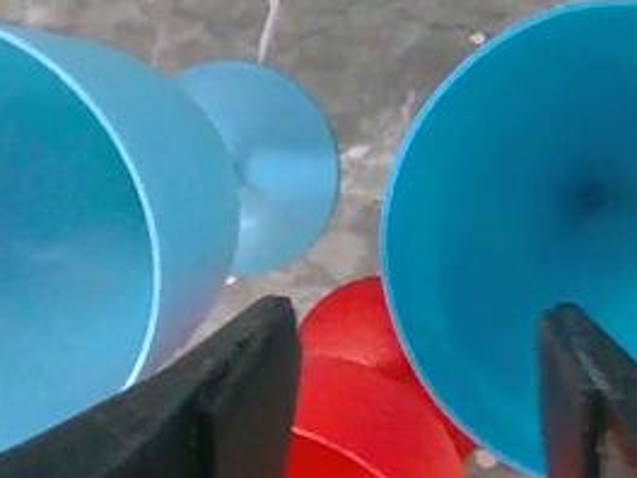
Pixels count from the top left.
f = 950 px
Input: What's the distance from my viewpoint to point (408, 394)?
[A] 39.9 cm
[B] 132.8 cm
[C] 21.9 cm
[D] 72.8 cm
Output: [C] 21.9 cm
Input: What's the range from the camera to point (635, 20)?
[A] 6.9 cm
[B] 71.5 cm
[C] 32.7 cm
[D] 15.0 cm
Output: [D] 15.0 cm
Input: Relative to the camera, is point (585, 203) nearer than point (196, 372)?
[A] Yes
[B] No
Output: [B] No
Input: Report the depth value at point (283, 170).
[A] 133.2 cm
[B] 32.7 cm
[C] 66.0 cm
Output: [B] 32.7 cm
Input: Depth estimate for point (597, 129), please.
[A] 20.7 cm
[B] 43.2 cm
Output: [A] 20.7 cm
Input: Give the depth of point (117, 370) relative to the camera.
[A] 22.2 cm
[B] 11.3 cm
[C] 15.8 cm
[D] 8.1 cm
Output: [A] 22.2 cm
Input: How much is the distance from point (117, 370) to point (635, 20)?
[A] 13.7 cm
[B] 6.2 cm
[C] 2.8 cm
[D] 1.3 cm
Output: [A] 13.7 cm
